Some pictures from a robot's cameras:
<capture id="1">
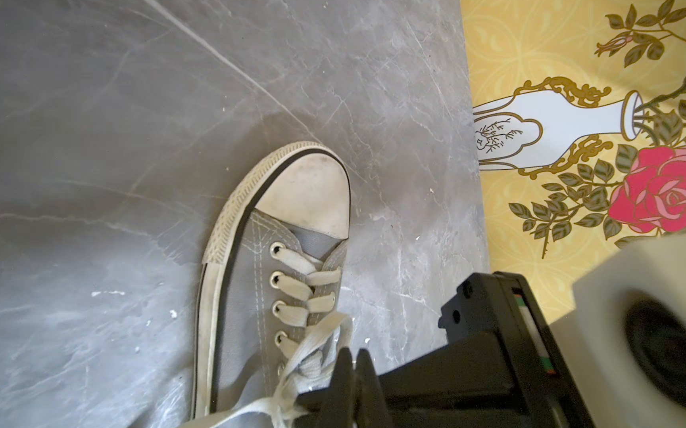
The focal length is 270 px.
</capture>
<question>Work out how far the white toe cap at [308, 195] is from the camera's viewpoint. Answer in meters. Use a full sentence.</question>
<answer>Looking through the camera, the white toe cap at [308, 195] is about 0.160 m away.</answer>
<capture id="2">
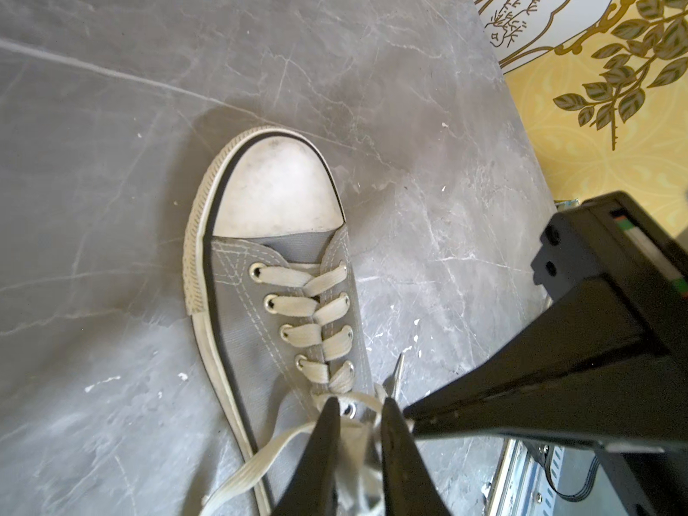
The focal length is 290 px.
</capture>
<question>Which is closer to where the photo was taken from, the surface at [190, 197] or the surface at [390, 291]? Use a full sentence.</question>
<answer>Of the surface at [190, 197] and the surface at [390, 291], nearest the camera position is the surface at [190, 197].</answer>
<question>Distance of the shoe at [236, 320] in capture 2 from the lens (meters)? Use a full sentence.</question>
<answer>Judging by eye, the shoe at [236, 320] in capture 2 is 0.141 m from the camera.</answer>
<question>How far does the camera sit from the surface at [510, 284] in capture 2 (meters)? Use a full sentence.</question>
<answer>The surface at [510, 284] in capture 2 sits 0.348 m from the camera.</answer>
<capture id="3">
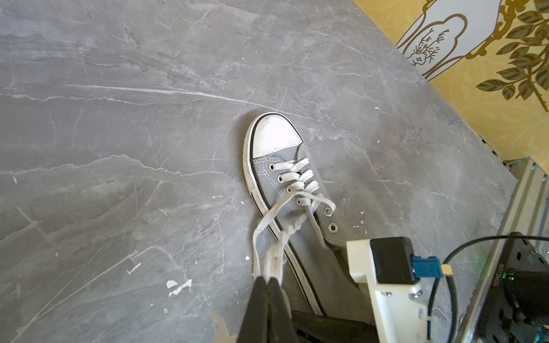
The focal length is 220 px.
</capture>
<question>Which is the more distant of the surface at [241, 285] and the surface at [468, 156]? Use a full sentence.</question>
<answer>Of the surface at [241, 285] and the surface at [468, 156], the one with the larger depth is the surface at [468, 156].</answer>
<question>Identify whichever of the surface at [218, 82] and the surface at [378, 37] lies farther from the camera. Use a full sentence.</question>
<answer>Of the surface at [218, 82] and the surface at [378, 37], the camera is farther from the surface at [378, 37].</answer>
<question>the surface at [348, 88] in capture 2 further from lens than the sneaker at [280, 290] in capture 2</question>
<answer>yes</answer>
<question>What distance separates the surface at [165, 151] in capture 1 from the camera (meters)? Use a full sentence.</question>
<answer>The z-distance from the camera to the surface at [165, 151] in capture 1 is 0.147 m.</answer>
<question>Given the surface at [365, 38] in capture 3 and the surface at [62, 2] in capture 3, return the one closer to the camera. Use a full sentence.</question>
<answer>Between the surface at [365, 38] in capture 3 and the surface at [62, 2] in capture 3, the one more in the foreground is the surface at [62, 2] in capture 3.</answer>
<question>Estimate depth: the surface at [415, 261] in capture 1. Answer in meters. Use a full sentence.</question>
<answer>The camera sees the surface at [415, 261] in capture 1 at a depth of 0.324 m.</answer>
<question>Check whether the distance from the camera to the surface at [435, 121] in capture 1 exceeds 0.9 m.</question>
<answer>no</answer>
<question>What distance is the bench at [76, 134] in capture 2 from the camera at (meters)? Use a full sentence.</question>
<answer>Measured from the camera, the bench at [76, 134] in capture 2 is 0.136 m away.</answer>
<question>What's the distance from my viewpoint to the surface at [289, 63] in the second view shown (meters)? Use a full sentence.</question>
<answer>From where the picture was taken, the surface at [289, 63] in the second view shown is about 0.200 m away.</answer>
